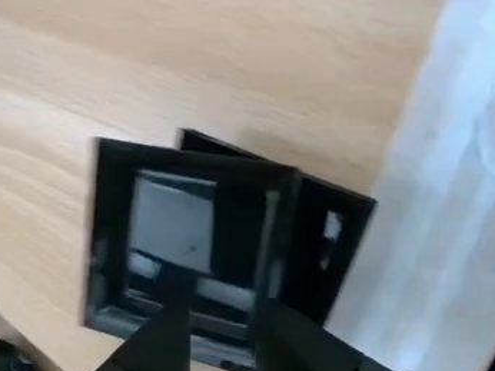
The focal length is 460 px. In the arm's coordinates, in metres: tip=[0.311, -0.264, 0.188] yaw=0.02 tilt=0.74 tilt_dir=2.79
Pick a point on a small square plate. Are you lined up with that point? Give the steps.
Small square plate: pixel (189, 252)
Spot straight below the gripper: (299, 287)
Gap right in the image: about -0.020 m
Gap up in the image: about 0.011 m
Image right, in the arm's axes = (cos(yaw), sin(yaw)) = (cos(0.02), sin(0.02)) = (1.000, 0.020)
Image up, in the arm's axes = (-sin(yaw), cos(yaw)) = (-0.020, 1.000)
Move = gap right * image right + gap up * image up = -0.020 * (1.000, 0.020) + 0.011 * (-0.020, 1.000) = (-0.020, 0.011) m
Target = tip + move = (0.311, -0.264) + (-0.020, 0.011) = (0.291, -0.253) m
Distance to move = sqrt((-0.020)^2 + 0.011^2) = 0.023 m
Lined up (within 0.02 m)? 0.023 >= 0.02, so no
